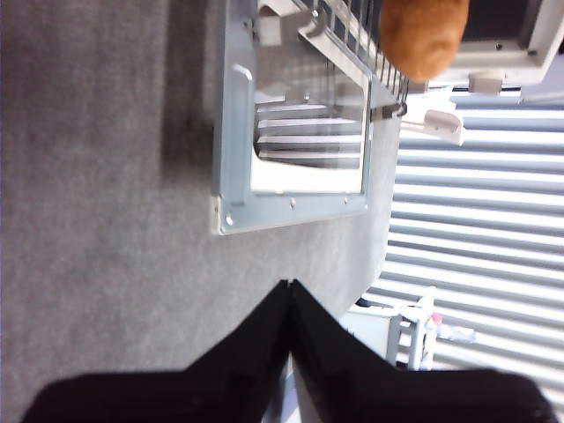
how far forward along the tool axis is the orange-brown potato seen at (423, 36) relative to the finger tips
=> Roughly 181 millimeters.
If you want to line up with the orange-brown potato seen at (423, 36), is it a left or a right move?
=> Right.
